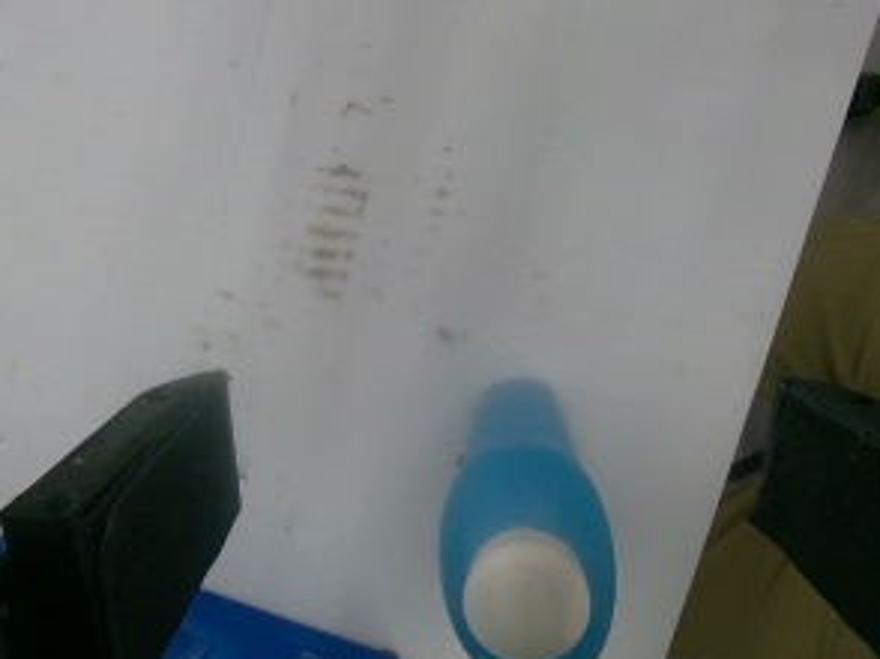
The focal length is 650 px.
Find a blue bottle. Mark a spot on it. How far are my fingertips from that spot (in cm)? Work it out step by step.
Where the fingertips would meet: pixel (487, 403), depth ~ 11.4 cm
Blue bottle: pixel (525, 531), depth ~ 17.2 cm
Forward = object depth - fingertip depth = 17.2 - 11.4 = 5.8 cm
Right of the fingertips ~ 1.5 cm
Down from the fingertips ~ 3.8 cm
Total distance = sqrt(forward**2 + right**2 + down**2) = sqrt(5.8**2 + 1.5**2 + 3.8**2) = 7.1 cm
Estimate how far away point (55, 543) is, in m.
0.062
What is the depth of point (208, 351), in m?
0.371
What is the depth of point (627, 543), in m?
0.350
